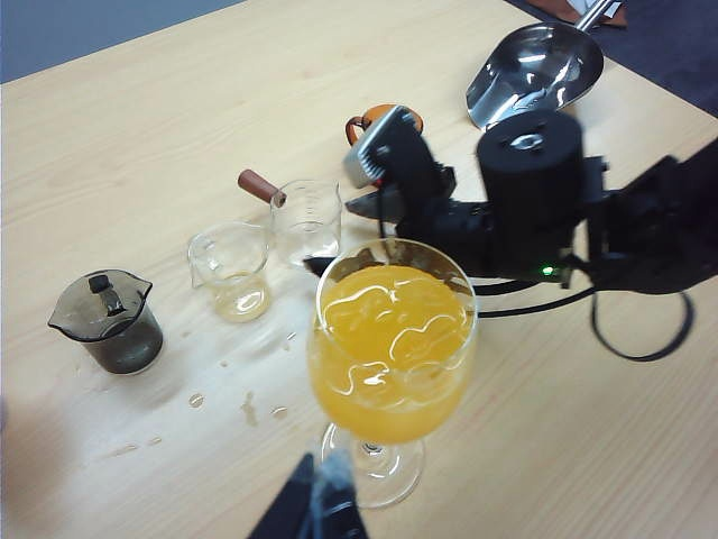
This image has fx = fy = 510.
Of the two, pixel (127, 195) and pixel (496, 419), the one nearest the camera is pixel (496, 419).
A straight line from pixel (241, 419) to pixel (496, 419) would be nineteen centimetres long.
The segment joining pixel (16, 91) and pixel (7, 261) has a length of twenty-six centimetres.
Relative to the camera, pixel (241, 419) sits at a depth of thirty-seven centimetres.
